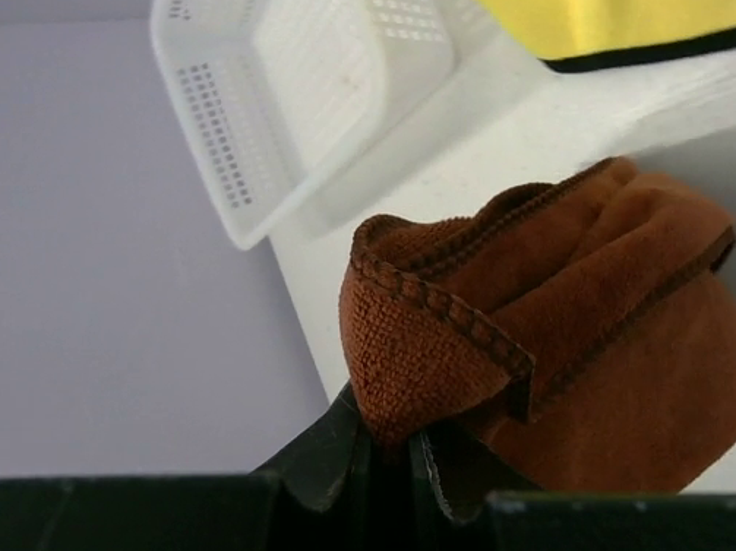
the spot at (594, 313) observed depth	14.2 cm.
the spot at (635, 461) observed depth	17.2 cm.
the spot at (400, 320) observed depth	10.3 cm.
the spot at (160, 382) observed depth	74.2 cm.
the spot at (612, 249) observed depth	15.8 cm.
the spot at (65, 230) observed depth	71.9 cm.
